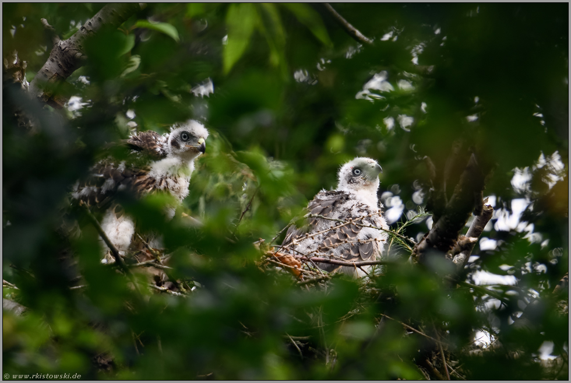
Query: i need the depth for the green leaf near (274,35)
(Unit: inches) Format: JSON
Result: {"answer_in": 22.5}
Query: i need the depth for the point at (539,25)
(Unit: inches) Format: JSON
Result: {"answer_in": 17.2}
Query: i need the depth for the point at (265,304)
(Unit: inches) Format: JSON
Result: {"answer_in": 20.4}
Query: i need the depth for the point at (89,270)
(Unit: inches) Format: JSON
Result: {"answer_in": 18.6}
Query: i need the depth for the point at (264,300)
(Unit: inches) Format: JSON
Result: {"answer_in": 20.3}
